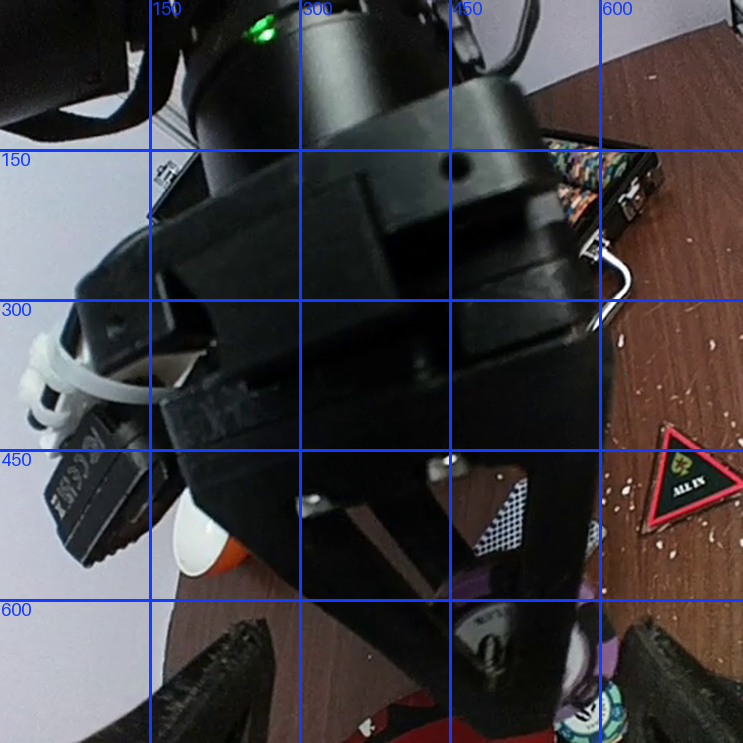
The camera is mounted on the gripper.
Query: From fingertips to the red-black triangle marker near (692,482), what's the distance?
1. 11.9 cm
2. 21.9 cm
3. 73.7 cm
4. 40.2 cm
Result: 2
